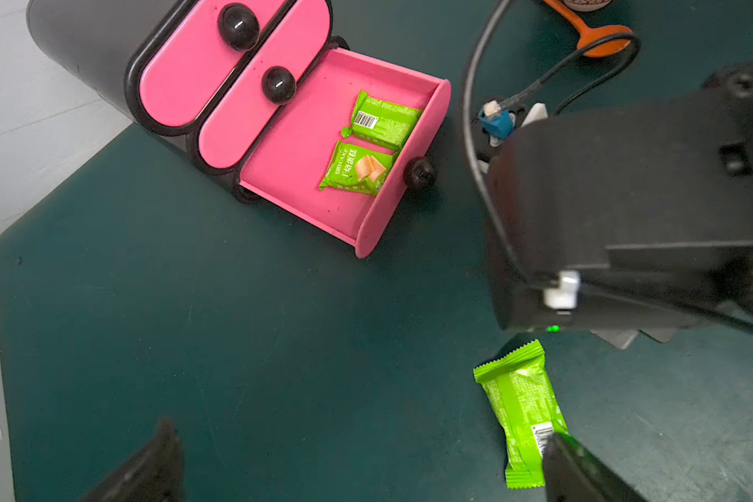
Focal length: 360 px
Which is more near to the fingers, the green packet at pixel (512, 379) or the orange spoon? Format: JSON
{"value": "green packet"}
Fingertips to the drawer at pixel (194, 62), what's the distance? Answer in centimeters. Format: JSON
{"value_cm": 27.9}
